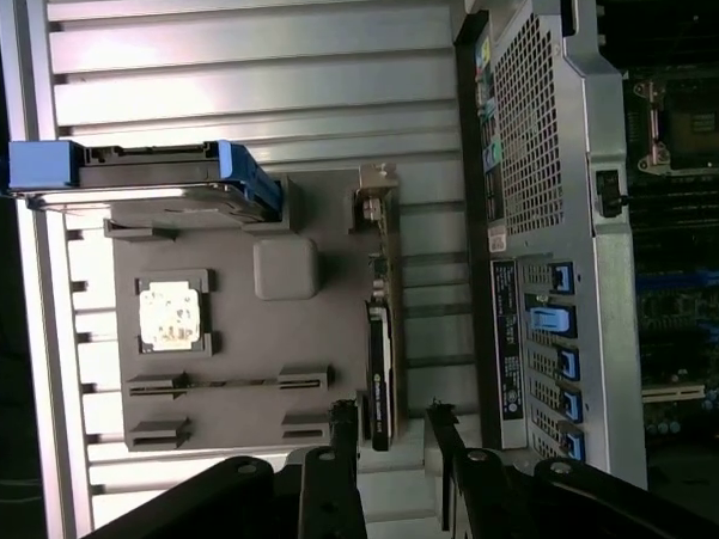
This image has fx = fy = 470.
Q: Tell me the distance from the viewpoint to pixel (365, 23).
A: About 36.3 centimeters
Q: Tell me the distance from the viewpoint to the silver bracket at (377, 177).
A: About 23.9 centimeters
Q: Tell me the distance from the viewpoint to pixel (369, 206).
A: About 28.8 centimeters
